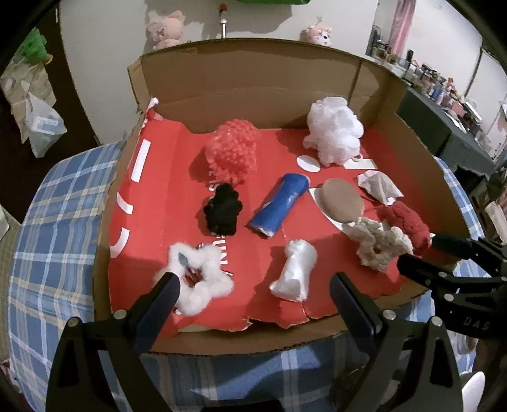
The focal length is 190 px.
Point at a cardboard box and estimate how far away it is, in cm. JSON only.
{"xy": [247, 342], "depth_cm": 11.3}
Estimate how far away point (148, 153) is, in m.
0.184
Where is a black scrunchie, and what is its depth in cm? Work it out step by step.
Position in the image: (223, 209)
Edge pixels: (215, 235), (229, 183)
Size in the image = √((229 - 215)² + (235 - 183)²) = 54 px
Actual size ≈ 4.7 cm
Depth = focal length · actual size / size in the image = 190 · 4.7 / 54 = 16.5 cm
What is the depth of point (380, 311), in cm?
6.6
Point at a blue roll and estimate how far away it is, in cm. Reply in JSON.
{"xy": [279, 204], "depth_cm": 17.9}
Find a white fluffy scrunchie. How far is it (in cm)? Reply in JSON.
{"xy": [198, 279], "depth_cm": 14.7}
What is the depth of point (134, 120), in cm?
96.2
